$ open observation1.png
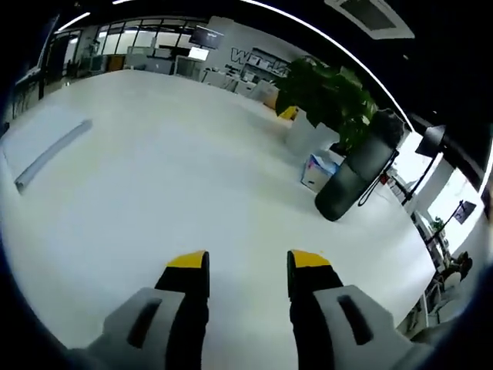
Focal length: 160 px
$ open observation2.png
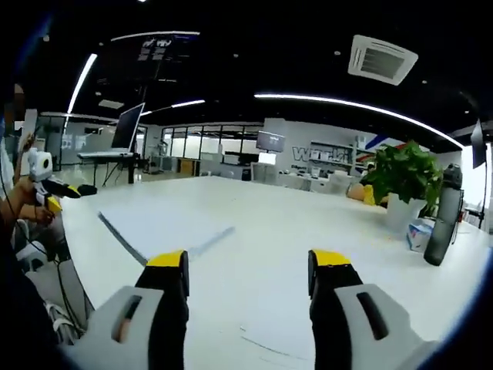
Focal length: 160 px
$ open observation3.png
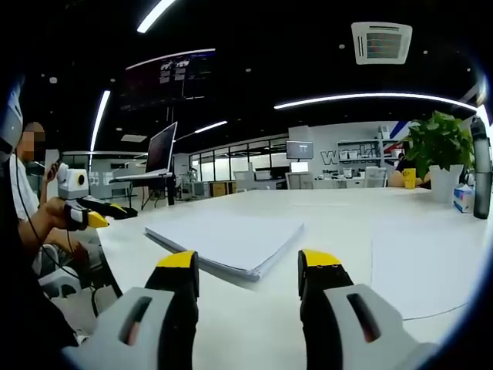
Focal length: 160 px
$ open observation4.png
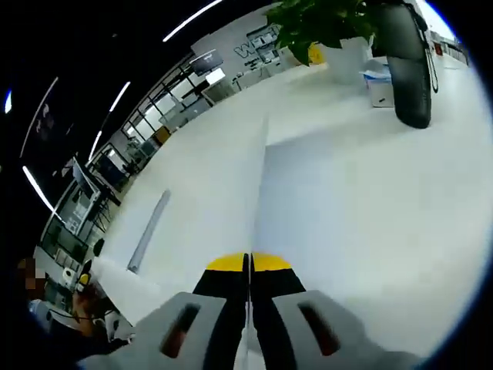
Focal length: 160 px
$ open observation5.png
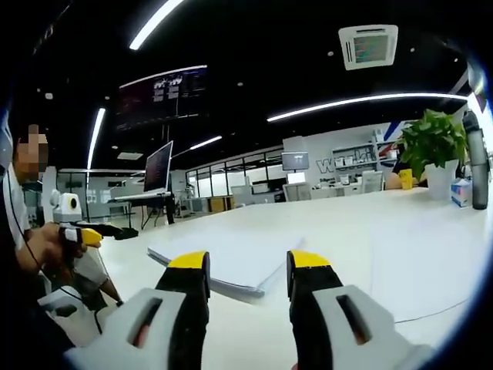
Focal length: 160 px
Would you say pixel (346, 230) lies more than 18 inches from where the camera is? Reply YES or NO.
NO
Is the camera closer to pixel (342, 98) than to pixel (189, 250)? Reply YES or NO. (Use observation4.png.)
NO
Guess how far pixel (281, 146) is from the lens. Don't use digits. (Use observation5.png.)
two hundred seventeen inches
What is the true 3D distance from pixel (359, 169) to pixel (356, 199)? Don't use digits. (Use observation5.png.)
one hundred seventy-eight inches
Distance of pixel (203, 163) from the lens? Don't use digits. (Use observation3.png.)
two hundred nineteen inches
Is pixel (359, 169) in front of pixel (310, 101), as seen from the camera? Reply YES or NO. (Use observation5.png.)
NO
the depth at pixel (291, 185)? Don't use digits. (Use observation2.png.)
one hundred ten inches
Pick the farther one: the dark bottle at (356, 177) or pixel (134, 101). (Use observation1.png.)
pixel (134, 101)
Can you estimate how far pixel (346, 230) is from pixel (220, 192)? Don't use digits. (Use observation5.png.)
two hundred thirteen inches
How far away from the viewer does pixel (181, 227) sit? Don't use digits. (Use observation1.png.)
six inches
